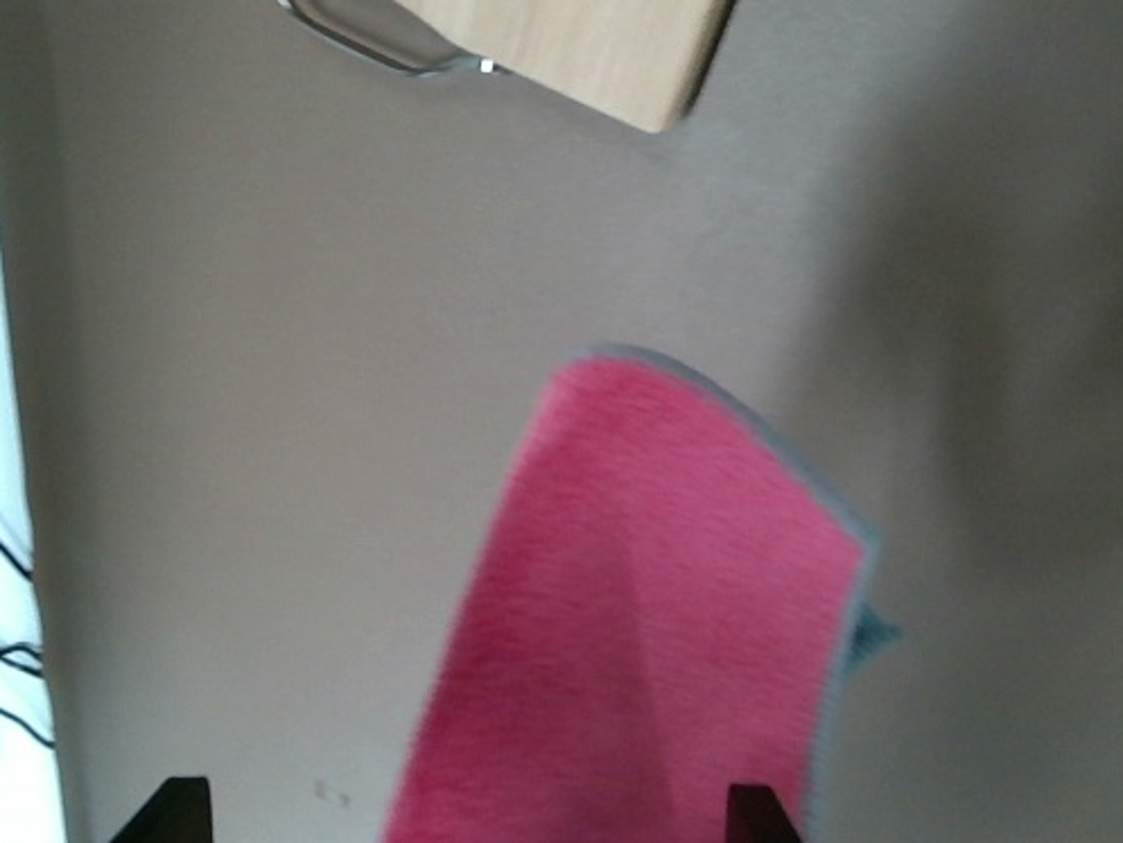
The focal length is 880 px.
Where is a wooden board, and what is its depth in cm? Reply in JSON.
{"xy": [611, 21], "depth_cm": 26.5}
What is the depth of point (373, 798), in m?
0.586
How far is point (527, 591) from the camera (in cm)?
18.2
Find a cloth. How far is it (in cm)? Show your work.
Position in the image: (651, 647)
Edges: (444, 669), (806, 804)
Size in the image = √((806 − 444)² + (804 − 669)²) = 386 px
Physical size ≈ 7.5 cm
Distance from the camera = focal length × physical size ÷ size in the image = 880 × 7.5 ÷ 386 = 17.1 cm
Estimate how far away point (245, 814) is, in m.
0.694
